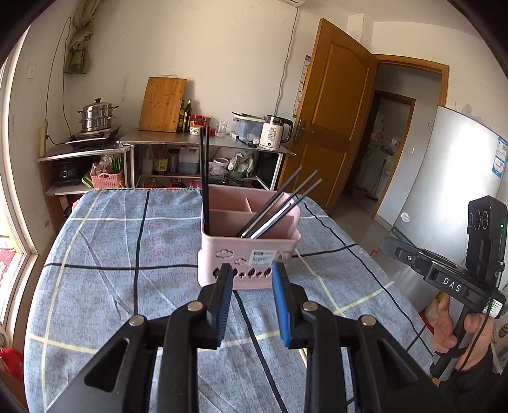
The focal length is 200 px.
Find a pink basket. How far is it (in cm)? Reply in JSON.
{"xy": [233, 205], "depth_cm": 32.5}
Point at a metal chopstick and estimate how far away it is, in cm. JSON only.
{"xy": [272, 201], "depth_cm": 27.5}
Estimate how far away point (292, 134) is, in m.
1.381
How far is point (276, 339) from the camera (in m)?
0.241
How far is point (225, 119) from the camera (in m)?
1.443
